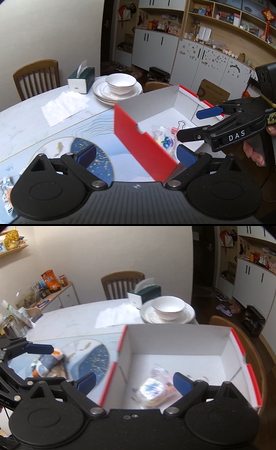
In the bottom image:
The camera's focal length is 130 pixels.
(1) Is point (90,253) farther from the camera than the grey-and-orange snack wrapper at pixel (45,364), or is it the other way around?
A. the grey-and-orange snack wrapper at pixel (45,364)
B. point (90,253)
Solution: B. point (90,253)
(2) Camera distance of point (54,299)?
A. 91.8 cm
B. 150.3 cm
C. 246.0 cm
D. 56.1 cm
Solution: A. 91.8 cm
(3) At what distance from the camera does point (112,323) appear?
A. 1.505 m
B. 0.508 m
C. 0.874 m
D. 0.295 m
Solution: B. 0.508 m
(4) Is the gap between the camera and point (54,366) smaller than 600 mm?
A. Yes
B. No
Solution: A. Yes
